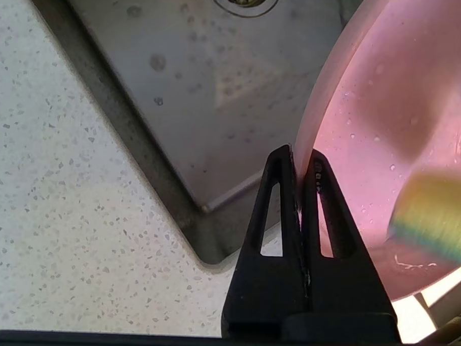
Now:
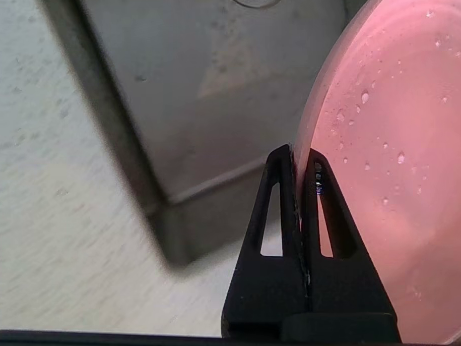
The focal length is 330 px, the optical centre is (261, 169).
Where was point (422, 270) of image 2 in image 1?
hidden
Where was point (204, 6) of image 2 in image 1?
[205, 25]
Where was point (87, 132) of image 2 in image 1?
[113, 152]
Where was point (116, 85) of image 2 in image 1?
[137, 112]
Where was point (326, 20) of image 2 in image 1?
[324, 15]
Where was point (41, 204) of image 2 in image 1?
[83, 221]
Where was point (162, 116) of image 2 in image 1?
[182, 133]
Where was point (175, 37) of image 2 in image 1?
[183, 58]
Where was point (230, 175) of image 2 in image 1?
[254, 178]
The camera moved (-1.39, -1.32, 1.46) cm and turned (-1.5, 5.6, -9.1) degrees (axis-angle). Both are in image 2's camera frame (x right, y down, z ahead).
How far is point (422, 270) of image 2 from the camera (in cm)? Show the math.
In image 1: hidden, so can't triangulate
Depth by eye ≈ 19.5 cm
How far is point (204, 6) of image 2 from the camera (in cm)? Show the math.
In image 1: (205, 25)
Lens distortion: small
With the camera's turn undone = (205, 25) rotated by (1.5, -5.6, 9.1) degrees = (196, 2)
Parallax in x = 196 − 204 = -8 px, too small to triangulate
Depth by eye ≈ 45.8 cm
